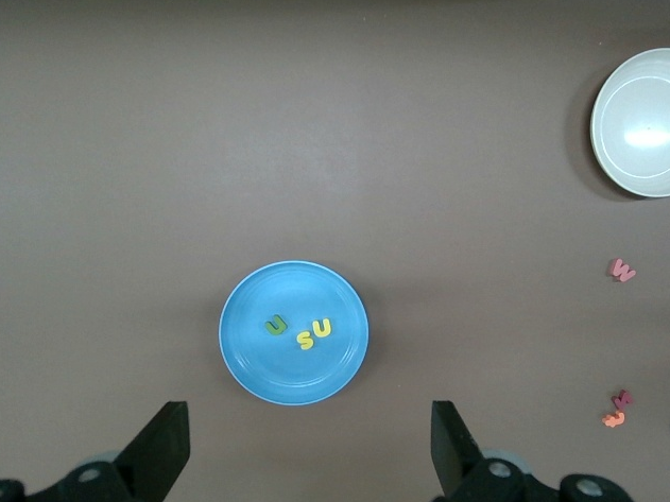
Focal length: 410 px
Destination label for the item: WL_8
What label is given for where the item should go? The item should go to WL_8.
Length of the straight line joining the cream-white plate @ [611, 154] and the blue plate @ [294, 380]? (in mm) 545 mm
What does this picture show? A robot gripper's fingers reach in over a plain grey-brown surface with two round dishes and a few small colourful pieces on it.
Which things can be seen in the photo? There is a blue plate, a white dish, several small colourful letters or shapes, and two dark gripper fingers.
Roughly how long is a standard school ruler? A standard school ruler is about 30 centimetres long.
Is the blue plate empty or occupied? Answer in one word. Occupied
